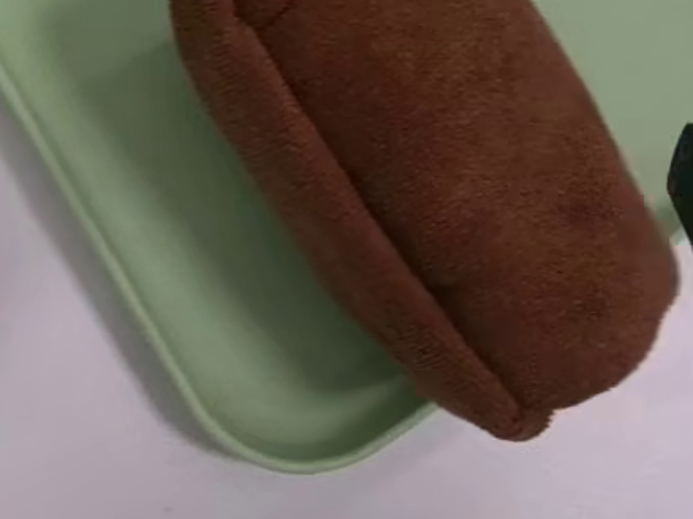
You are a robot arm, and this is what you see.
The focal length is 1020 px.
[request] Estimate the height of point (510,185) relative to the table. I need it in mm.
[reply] about 63 mm
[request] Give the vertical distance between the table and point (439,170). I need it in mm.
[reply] about 63 mm
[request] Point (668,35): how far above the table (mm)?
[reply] about 0 mm
